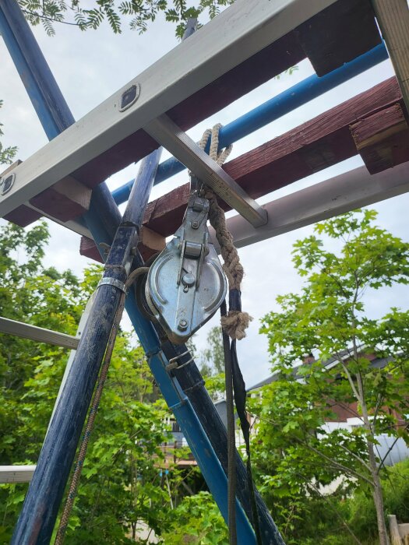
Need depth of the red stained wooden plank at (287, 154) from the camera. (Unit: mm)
758 millimeters
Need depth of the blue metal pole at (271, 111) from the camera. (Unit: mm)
886 millimeters
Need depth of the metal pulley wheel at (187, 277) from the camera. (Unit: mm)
674 millimeters
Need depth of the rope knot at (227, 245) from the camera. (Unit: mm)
737 millimeters
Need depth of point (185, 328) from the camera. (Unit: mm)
629 millimeters
